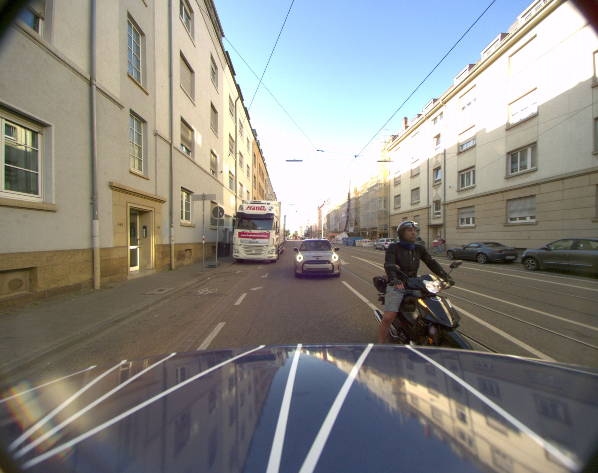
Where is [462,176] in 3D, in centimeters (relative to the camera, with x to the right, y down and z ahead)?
(1421, -543, 1835)

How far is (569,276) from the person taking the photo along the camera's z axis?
8.90m

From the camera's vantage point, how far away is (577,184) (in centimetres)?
1079

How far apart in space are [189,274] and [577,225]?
19152 mm

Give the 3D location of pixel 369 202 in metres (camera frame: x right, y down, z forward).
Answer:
(11.40, -5.98, 34.32)

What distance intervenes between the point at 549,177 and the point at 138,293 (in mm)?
20344

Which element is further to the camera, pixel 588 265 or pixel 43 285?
pixel 588 265

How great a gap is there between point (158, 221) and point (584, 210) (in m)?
20.0

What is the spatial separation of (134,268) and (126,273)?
6.11 feet

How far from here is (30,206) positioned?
441 centimetres

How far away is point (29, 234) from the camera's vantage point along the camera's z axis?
4.24 metres

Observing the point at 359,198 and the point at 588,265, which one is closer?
the point at 588,265

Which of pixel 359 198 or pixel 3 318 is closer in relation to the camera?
pixel 3 318

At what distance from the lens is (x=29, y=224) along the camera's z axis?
4.25m

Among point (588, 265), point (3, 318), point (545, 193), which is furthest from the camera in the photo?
point (545, 193)

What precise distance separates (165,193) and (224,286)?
16.2 ft

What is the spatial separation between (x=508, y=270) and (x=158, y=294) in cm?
1534

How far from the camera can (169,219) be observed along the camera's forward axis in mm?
9016

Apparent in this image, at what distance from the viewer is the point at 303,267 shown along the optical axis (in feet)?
24.0

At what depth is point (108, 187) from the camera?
19.5 ft

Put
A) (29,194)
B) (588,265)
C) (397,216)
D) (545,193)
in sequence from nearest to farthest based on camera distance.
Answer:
(29,194) → (588,265) → (545,193) → (397,216)

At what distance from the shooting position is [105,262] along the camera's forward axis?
234 inches

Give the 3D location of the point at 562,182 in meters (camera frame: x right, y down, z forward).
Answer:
(14.25, -3.07, 11.41)
